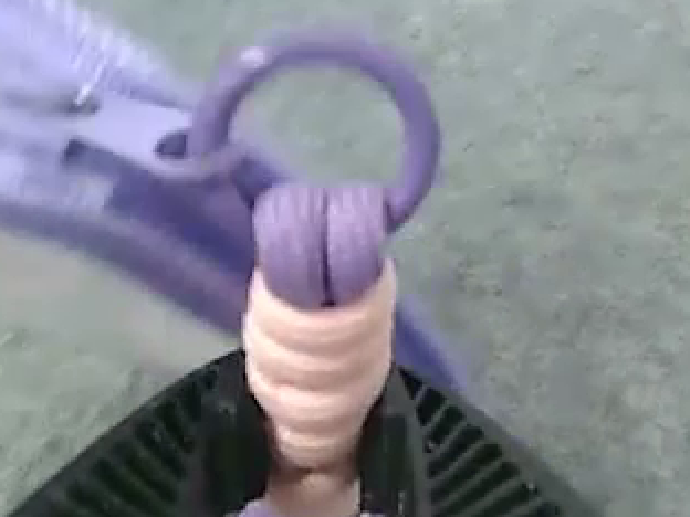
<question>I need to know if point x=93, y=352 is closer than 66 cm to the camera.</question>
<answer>yes</answer>
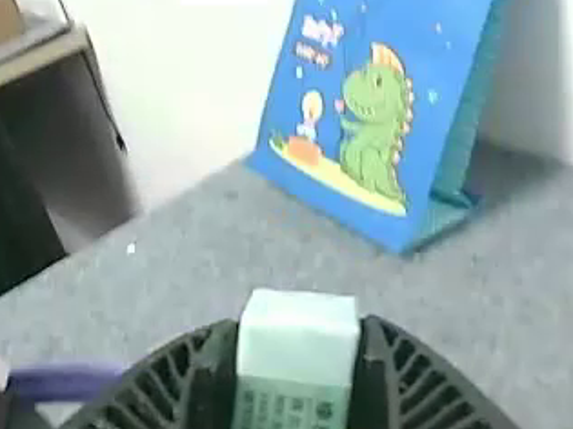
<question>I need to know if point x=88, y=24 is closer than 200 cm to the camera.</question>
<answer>yes</answer>
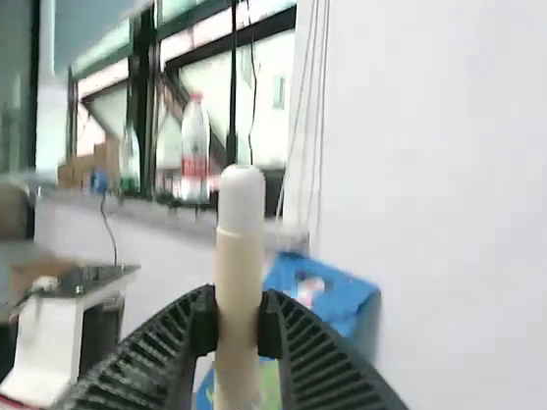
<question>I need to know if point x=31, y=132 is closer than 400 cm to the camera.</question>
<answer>yes</answer>
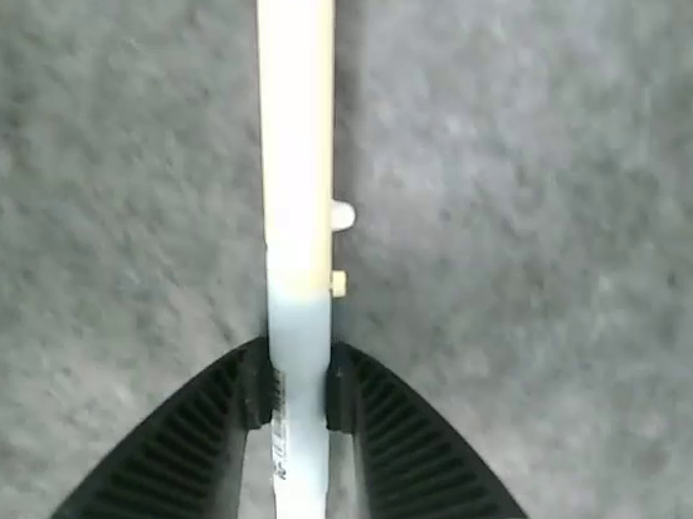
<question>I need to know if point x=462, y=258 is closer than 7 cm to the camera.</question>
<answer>no</answer>
